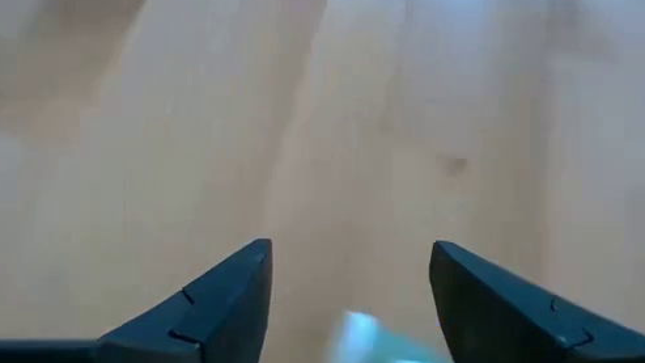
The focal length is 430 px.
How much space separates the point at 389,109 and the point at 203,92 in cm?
9.6

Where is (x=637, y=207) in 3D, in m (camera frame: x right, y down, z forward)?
(0.168, 0.014, 0.227)

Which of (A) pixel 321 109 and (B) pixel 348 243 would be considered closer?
(B) pixel 348 243

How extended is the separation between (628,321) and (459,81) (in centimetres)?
14.6

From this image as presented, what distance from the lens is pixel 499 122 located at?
0.23 m

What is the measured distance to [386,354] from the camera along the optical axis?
17.8 centimetres

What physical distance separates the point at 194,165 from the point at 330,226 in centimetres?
6.9

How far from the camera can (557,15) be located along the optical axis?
27.4cm

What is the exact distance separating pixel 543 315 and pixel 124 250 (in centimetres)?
16.4

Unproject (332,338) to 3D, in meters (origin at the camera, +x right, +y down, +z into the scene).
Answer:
(0.004, 0.066, 0.177)

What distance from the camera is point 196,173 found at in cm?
19.6

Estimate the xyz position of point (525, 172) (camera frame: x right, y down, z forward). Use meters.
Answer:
(0.106, -0.005, 0.224)

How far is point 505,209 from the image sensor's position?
21.4cm

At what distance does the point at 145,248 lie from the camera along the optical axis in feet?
0.59

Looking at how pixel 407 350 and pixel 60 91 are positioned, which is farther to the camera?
pixel 60 91

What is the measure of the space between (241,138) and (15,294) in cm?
11.4

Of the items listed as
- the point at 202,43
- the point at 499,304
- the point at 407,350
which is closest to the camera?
the point at 499,304

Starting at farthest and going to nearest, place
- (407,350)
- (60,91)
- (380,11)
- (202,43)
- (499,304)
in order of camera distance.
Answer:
(380,11), (202,43), (60,91), (407,350), (499,304)

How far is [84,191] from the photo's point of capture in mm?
184

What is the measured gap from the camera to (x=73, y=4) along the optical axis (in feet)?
0.72

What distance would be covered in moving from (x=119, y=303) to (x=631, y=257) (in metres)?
0.24

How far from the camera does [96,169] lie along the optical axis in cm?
18.9

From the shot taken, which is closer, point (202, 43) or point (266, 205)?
point (266, 205)
